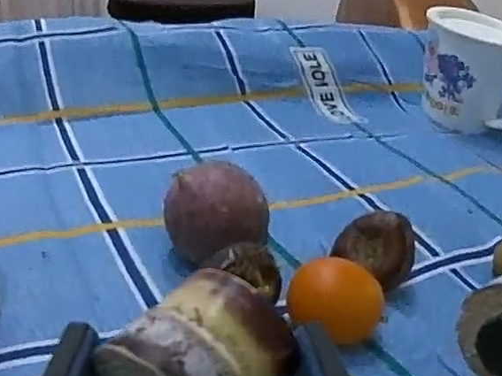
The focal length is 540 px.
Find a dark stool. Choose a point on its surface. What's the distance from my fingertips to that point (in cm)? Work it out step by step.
Where the fingertips would meet: pixel (194, 341), depth ≈ 13.1 cm
Dark stool: pixel (173, 3), depth ≈ 201.2 cm
Forward = object depth - fingertip depth = 201.2 - 13.1 = 188.1 cm
Right of the fingertips ≈ -8.2 cm
Down from the fingertips ≈ -79.9 cm
Distance = √(forward² + right² + down²) = √(188.1² + (-8.2)² + (-79.9)²) = 204.5 cm
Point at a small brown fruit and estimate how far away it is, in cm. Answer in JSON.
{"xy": [380, 239], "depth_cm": 24.0}
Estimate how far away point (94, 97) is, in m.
0.414
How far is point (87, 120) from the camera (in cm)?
40.1
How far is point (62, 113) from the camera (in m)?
0.400
